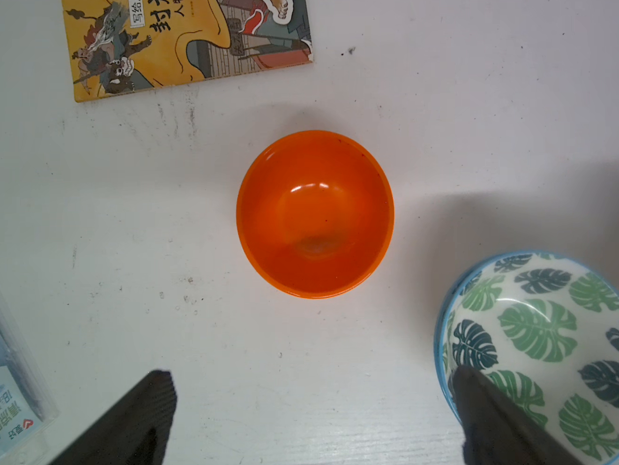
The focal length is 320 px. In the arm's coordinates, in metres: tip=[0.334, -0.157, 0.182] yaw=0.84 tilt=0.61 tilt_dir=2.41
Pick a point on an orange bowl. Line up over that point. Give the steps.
Orange bowl: pixel (315, 213)
Spot straight below the gripper: (315, 299)
Offset right in the image ~ 0.000 m
Offset up in the image ~ 0.067 m
Image right, in the arm's axes = (cos(yaw), sin(yaw)) = (cos(0.84), sin(0.84)) = (0.667, 0.745)
Image up, in the arm's axes = (-sin(yaw), cos(yaw)) = (-0.745, 0.667)
Move = offset right * image right + offset up * image up = 0.000 * (0.667, 0.745) + 0.067 * (-0.745, 0.667) = (-0.050, 0.045) m
Goal = tip + move = (0.334, -0.157) + (-0.050, 0.045) = (0.284, -0.112) m
Length of the move = sqrt((-0.050)**2 + 0.045**2) = 0.067 m
Lined up before the move (within 0.02 m)? 0.067 >= 0.02, so no
